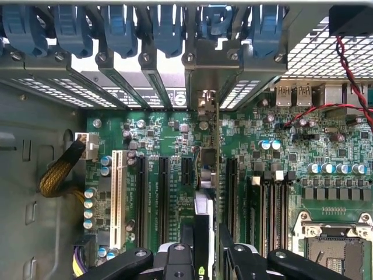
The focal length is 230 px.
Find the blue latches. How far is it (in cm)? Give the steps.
Pixel: (168, 26)
Edges: (153, 32), (181, 30)
Apparent size = √((181 − 153)² + (32 − 30)²) = 28 px
Physical size ≈ 1.2 cm
Distance = focal length × physical size / apparent size = 230 × 1.2 / 28 = 9.9 cm
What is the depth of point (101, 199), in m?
0.21
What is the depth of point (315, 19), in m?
0.10
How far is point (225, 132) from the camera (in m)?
0.21
